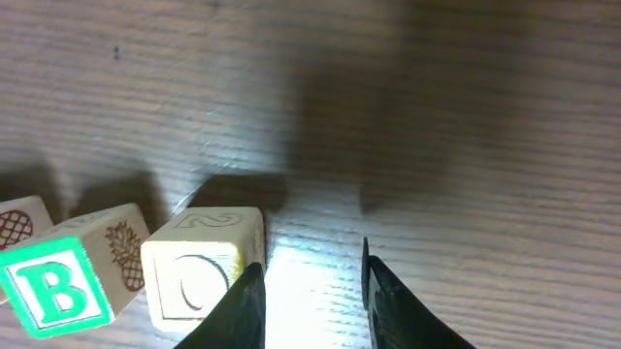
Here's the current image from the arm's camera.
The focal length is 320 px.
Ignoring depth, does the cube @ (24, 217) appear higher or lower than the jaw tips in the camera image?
higher
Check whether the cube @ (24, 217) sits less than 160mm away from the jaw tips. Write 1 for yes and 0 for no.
1
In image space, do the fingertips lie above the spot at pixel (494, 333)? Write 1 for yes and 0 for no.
1
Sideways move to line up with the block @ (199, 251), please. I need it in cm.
left 3.1
